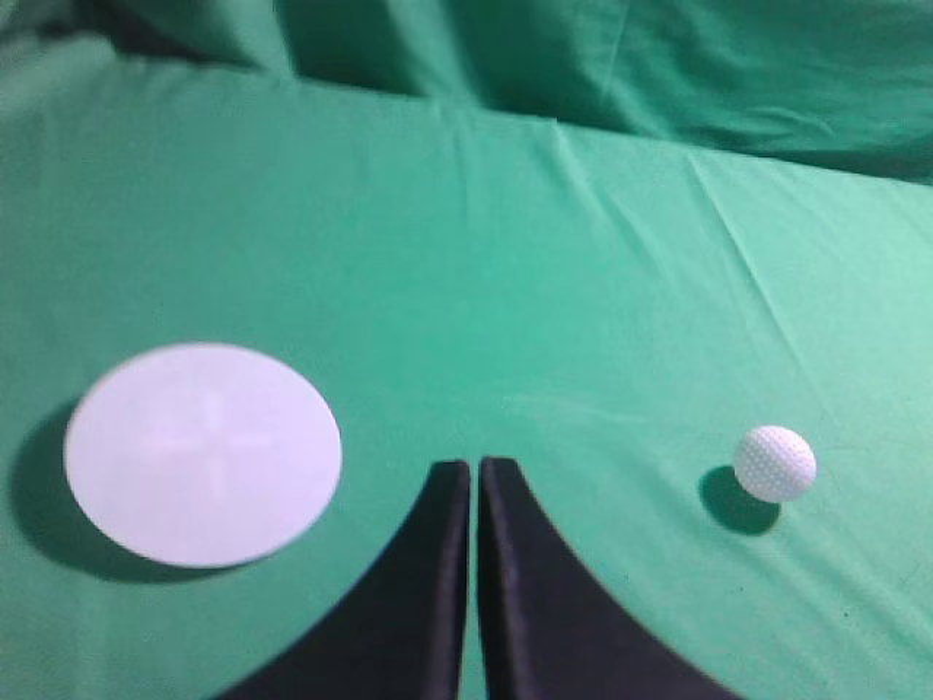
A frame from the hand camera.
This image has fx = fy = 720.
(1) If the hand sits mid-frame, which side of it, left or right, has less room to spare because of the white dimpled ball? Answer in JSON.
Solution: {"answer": "right"}
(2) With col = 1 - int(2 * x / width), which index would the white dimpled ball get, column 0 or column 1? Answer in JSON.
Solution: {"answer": "column 0"}
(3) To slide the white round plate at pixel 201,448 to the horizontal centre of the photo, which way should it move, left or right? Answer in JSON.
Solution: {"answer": "right"}
